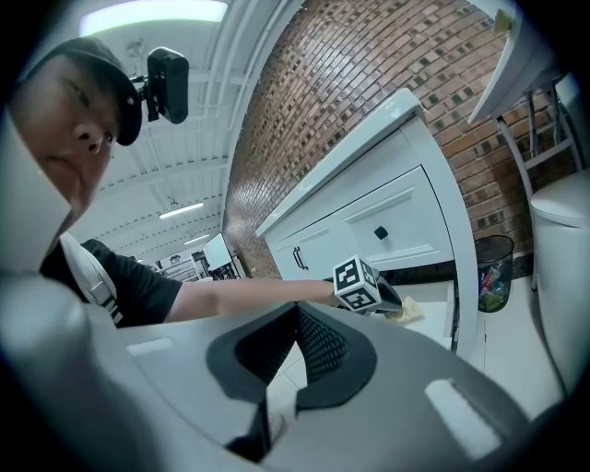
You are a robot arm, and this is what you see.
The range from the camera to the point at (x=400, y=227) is 30 cm.
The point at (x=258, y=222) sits 232 cm from the camera.
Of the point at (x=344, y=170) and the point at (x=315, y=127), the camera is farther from the point at (x=315, y=127).
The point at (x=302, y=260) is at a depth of 69 cm.
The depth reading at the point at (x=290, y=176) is 131 cm.
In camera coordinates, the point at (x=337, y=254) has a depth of 50 cm.
